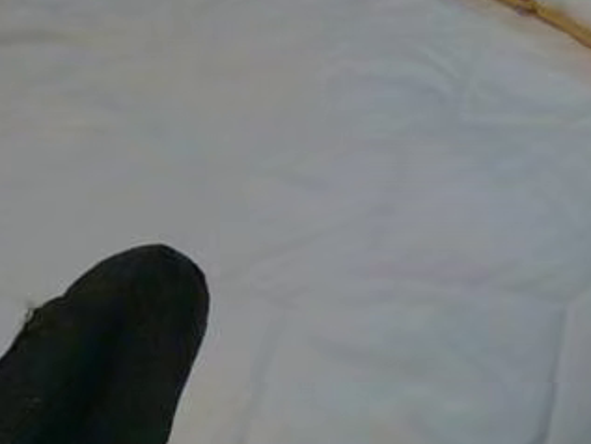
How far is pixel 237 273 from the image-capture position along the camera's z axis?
0.392 m

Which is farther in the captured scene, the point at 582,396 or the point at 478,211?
the point at 478,211

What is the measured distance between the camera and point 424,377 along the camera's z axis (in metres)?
0.322

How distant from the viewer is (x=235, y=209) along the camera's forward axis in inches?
16.96

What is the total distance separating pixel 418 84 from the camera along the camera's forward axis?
0.469 m

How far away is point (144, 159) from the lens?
0.497 m

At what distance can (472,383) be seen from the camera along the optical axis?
1.038 feet

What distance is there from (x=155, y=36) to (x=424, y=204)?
0.328 meters

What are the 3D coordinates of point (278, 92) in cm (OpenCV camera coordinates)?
(-1.1, -8.5, 50.9)

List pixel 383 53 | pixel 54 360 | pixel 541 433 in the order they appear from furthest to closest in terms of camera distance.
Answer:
pixel 383 53 > pixel 541 433 > pixel 54 360

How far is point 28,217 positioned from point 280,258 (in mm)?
184

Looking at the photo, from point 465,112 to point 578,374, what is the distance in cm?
17.9

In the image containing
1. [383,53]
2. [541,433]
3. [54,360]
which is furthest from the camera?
[383,53]

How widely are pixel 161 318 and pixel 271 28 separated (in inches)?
20.36

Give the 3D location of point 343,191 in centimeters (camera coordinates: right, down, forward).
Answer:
(2.6, -1.6, 41.6)

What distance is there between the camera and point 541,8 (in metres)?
0.472

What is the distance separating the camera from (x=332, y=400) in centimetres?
32.4

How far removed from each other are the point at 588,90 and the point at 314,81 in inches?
6.96

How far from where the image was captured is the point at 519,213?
367 mm

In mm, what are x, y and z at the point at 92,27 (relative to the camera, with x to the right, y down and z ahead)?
(-175, -168, 683)

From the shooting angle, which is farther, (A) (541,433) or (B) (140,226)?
(B) (140,226)

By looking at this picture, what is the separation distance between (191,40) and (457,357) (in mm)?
375

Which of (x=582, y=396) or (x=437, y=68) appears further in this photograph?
(x=437, y=68)
